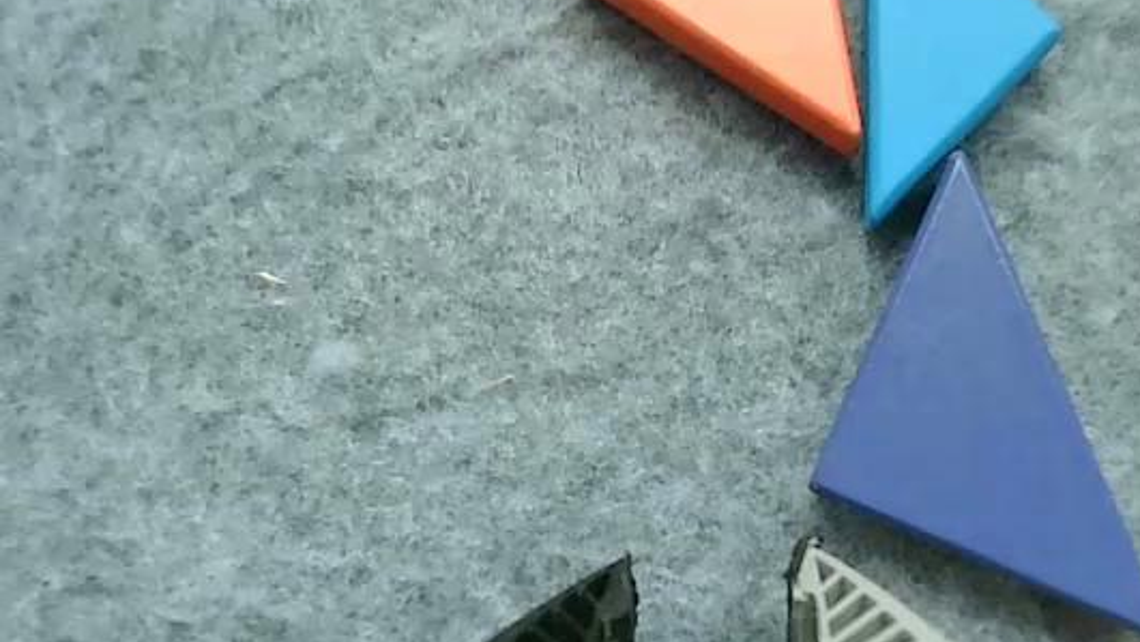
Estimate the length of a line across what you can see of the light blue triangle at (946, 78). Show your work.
Real size ~ 2.0 cm
Edge pixels: (869, 77), (1023, 79)
Size in the image = sqrt((1023 - 869)**2 + (79 - 77)**2) = 154 px
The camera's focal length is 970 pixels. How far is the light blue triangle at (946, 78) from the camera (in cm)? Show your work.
Distance = focal length * real size / size in the image = 970 * 2.0 / 154 = 12.6 cm
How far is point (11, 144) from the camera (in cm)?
15.1
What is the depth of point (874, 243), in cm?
13.5
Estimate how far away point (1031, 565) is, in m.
0.12
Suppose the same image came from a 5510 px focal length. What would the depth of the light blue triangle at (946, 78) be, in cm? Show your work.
Distance = focal length * real size / size in the image = 5510 * 2.0 / 154 = 71.6 cm
